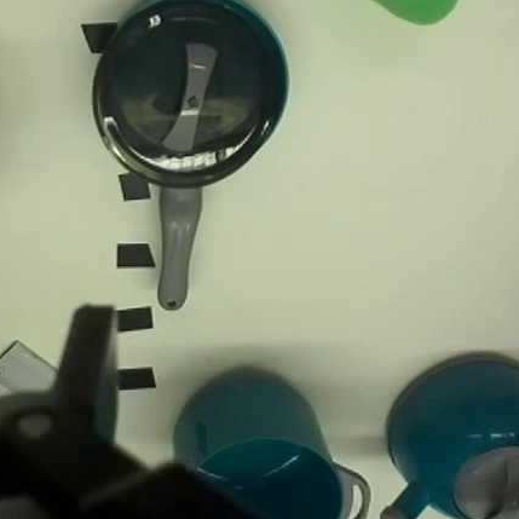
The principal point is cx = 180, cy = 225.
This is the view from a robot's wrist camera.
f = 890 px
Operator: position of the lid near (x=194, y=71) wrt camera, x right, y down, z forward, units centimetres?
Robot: [0.9, -8.9, 51.9]
